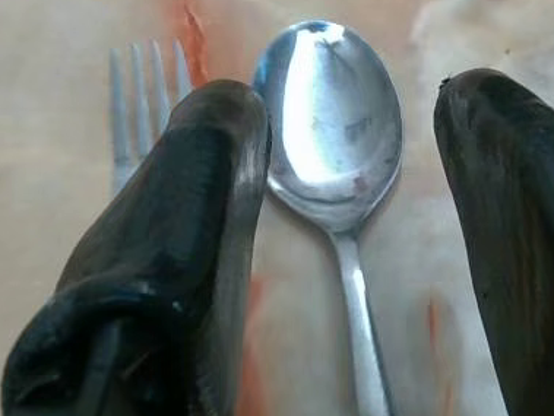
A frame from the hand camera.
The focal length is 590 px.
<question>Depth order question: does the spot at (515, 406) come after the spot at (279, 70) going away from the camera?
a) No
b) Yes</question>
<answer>a</answer>
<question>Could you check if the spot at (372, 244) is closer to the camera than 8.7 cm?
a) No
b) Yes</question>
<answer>a</answer>
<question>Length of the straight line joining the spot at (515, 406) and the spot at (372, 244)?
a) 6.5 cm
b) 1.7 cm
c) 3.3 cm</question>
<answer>a</answer>
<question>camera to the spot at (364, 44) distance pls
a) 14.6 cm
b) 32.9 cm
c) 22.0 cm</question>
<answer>a</answer>
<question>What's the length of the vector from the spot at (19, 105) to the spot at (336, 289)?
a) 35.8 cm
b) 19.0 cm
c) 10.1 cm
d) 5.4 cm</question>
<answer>c</answer>
